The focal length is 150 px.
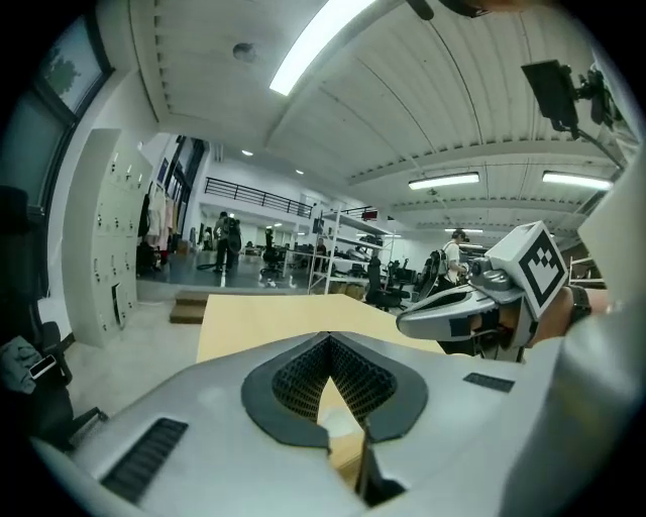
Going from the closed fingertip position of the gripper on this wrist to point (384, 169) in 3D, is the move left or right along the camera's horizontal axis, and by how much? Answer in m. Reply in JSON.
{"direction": "right", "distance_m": 1.056}

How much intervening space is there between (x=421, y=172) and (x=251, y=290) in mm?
3436

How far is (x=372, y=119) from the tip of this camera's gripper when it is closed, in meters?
2.304

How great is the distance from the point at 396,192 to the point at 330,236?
6.871 ft

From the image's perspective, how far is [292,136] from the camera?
2005 mm

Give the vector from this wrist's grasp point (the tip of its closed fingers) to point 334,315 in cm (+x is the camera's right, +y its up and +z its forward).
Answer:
(3.9, -26.3, 69.6)

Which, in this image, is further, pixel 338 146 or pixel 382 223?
pixel 382 223

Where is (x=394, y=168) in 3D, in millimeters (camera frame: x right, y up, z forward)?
(1189, 1573, 2316)

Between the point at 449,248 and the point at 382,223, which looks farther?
the point at 382,223

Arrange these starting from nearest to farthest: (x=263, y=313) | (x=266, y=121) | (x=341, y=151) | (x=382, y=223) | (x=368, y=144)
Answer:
(x=263, y=313), (x=266, y=121), (x=368, y=144), (x=341, y=151), (x=382, y=223)

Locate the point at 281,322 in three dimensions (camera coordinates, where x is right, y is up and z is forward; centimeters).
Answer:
(-19.8, -28.6, 62.9)

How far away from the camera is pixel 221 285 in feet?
7.397

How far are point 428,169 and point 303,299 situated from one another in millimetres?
2840

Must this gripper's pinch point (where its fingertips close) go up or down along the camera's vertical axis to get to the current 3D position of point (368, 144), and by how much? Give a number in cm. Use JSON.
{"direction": "up", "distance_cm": 177.7}

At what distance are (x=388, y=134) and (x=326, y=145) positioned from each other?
3.233 ft

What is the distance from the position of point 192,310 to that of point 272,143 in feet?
8.903

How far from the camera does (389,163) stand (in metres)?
2.300

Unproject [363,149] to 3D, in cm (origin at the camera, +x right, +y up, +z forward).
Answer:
(60.6, 173.5, 211.4)

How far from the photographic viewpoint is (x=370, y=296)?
2.510 metres

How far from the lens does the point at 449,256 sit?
1817 mm

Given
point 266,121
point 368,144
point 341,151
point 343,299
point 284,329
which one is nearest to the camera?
point 284,329

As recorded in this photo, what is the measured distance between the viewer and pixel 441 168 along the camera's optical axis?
6.415ft

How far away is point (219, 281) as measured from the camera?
7.999 ft

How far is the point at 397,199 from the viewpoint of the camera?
3721 mm

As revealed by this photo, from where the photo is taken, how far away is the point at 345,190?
350.9cm

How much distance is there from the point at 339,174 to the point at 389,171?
107.8 cm

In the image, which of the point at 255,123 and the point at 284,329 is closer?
the point at 284,329
